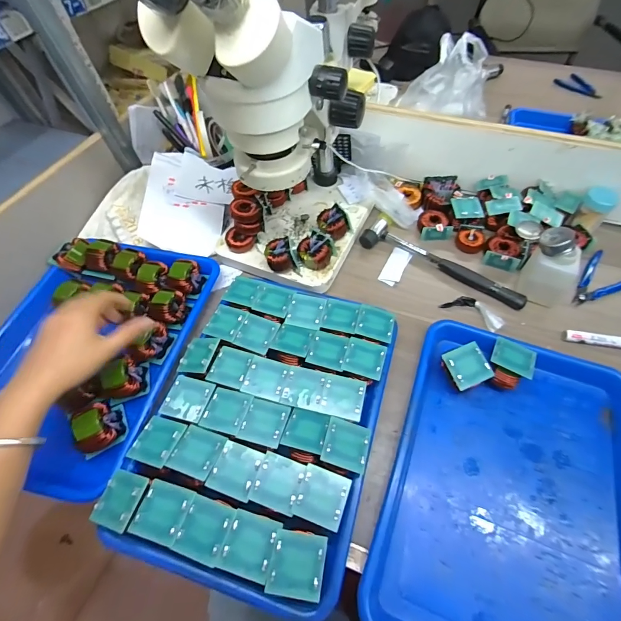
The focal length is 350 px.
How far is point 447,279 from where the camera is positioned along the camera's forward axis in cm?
53.1

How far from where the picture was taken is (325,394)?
40.2 centimetres

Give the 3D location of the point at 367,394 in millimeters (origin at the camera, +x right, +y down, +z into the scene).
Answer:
(72, 98, 420)

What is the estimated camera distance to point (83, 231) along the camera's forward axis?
0.604 meters

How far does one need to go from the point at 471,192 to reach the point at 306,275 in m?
0.352

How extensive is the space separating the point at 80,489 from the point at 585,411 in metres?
0.576

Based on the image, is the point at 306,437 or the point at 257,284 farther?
the point at 257,284

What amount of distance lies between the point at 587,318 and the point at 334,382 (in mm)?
393

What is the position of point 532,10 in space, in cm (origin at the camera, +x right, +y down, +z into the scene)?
(91.5, -123.3, 126.0)

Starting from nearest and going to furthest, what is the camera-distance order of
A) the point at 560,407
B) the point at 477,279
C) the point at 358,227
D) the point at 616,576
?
the point at 616,576 → the point at 560,407 → the point at 477,279 → the point at 358,227

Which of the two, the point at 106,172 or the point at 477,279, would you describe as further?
the point at 106,172

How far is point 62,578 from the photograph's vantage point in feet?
3.369

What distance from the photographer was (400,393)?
1.474 ft

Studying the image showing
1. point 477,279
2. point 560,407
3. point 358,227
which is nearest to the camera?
point 560,407

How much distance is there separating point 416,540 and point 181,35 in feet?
1.670

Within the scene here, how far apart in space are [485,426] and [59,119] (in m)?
1.716

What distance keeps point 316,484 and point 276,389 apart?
0.350ft

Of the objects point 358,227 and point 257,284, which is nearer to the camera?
point 257,284

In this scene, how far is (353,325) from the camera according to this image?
17.38 inches

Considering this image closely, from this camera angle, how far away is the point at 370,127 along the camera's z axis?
1.973 feet

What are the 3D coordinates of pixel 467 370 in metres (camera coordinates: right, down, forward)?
(0.185, 0.069, 0.397)

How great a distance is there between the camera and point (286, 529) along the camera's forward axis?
342 mm

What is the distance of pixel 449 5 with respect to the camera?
4.925 feet
